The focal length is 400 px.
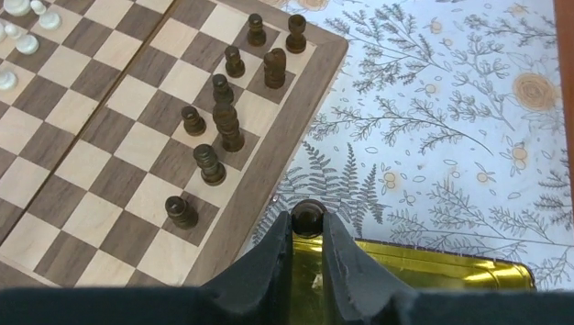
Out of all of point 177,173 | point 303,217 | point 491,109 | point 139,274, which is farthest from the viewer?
point 491,109

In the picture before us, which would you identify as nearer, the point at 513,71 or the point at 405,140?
the point at 405,140

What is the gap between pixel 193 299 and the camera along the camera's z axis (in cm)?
3.6

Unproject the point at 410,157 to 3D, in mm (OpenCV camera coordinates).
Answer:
(103, -4, 326)

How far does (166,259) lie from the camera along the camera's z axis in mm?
273

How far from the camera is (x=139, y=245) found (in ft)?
0.90

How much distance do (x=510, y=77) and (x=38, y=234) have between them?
0.40 m

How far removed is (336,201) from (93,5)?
10.22 inches

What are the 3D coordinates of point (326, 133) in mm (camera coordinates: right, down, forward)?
(34, -24, 333)

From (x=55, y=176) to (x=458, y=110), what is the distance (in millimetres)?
324

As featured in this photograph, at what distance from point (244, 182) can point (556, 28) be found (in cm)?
33.7

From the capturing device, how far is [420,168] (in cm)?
32.2

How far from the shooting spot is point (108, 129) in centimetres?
30.4

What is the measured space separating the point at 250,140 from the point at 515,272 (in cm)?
20.5

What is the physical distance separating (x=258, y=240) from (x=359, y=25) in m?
0.22

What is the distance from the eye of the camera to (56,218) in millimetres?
281

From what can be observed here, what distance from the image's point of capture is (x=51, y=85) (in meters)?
0.32

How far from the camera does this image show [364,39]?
0.37m

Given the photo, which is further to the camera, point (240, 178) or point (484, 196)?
point (484, 196)

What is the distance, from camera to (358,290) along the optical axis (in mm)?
75

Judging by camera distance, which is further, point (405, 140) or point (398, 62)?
point (398, 62)

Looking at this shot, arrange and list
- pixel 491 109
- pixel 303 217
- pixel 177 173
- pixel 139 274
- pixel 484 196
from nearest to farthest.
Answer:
pixel 303 217 → pixel 139 274 → pixel 177 173 → pixel 484 196 → pixel 491 109

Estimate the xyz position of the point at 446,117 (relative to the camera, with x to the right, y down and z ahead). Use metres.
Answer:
(0.139, -0.039, 0.338)
